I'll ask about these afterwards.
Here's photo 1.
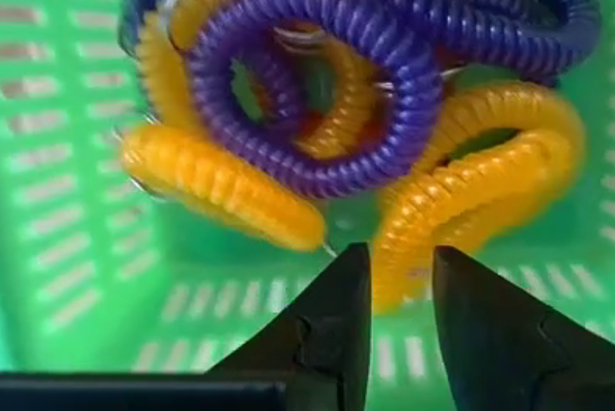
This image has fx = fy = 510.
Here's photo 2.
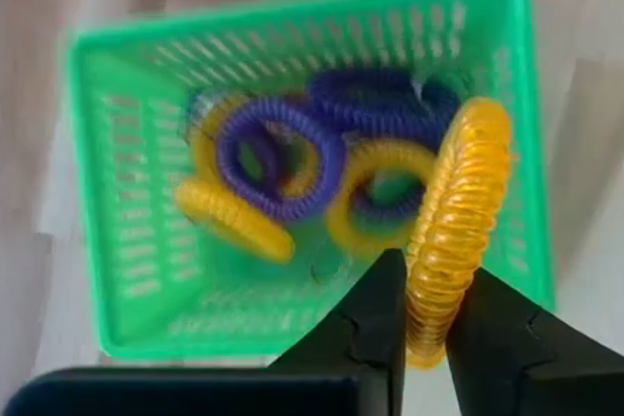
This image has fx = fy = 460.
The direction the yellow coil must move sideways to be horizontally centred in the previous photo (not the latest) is right.
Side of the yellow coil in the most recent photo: right.
